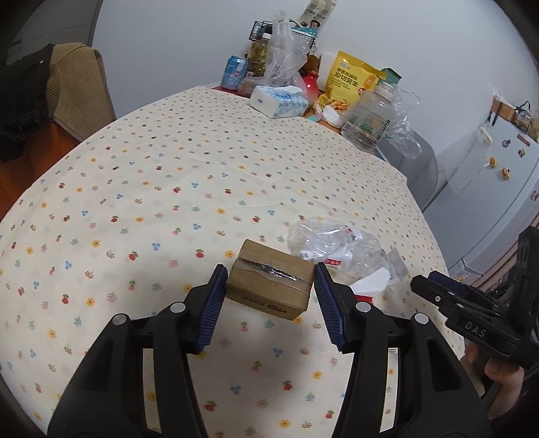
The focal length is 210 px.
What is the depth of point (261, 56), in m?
0.56
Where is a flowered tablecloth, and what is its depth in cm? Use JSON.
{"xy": [168, 188], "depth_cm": 19.8}
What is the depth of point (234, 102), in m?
0.47
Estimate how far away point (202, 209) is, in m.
0.20
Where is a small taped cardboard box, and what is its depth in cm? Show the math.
Pixel: (270, 284)
Endpoints: (231, 266), (309, 294)
Span in the image = √((309 - 231)² + (294 - 266)²) = 83 px
Real span ≈ 4.5 cm
Depth = focal length × real span / span in the image = 210 × 4.5 / 83 = 11.4 cm
